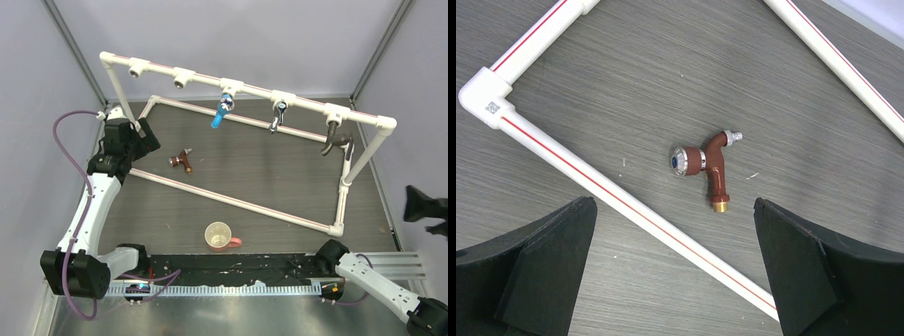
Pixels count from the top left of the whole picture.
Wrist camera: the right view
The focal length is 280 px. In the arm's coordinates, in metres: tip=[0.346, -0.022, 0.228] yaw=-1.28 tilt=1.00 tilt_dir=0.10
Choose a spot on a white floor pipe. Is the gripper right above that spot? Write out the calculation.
White floor pipe: pixel (631, 210)
Going straight down, the gripper lands at: (630, 200)
Error right in the picture ~ 0.001 m
Error up in the picture ~ -0.013 m
Picture right, in the arm's axes = (cos(yaw), sin(yaw)) = (cos(-1.28), sin(-1.28)) = (0.287, -0.958)
Picture up, in the arm's axes = (-sin(yaw), cos(yaw)) = (0.958, 0.287)
Move = error right * picture right + error up * picture up = 0.001 * (0.287, -0.958) + (-0.013) * (0.958, 0.287) = (-0.012, -0.005) m
Target = tip + move = (0.346, -0.022) + (-0.012, -0.005) = (0.334, -0.027) m
Length of the move = sqrt((-0.012)**2 + (-0.005)**2) = 0.013 m
Lined up (within 0.02 m)? 0.013 < 0.02, so yes
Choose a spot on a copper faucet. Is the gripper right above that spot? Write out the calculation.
Copper faucet: pixel (712, 164)
Going straight down, the gripper lands at: (630, 200)
Error right in the picture ~ 0.103 m
Error up in the picture ~ 0.045 m
Picture right, in the arm's axes = (cos(yaw), sin(yaw)) = (cos(-1.28), sin(-1.28)) = (0.287, -0.958)
Picture up, in the arm's axes = (-sin(yaw), cos(yaw)) = (0.958, 0.287)
Move = error right * picture right + error up * picture up = 0.103 * (0.287, -0.958) + 0.045 * (0.958, 0.287) = (0.073, -0.086) m
Target = tip + move = (0.346, -0.022) + (0.073, -0.086) = (0.419, -0.108) m
Length of the move = sqrt(0.073**2 + (-0.086)**2) = 0.113 m
Lined up (within 0.02 m)? 0.113 >= 0.02, so no
